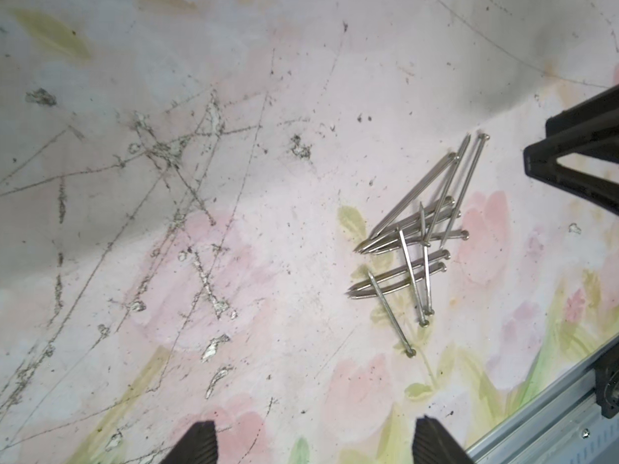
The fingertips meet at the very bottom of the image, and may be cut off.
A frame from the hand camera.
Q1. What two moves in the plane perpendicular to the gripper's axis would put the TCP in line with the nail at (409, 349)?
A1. 66 mm to the right, 76 mm down

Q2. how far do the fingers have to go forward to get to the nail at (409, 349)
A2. 117 mm

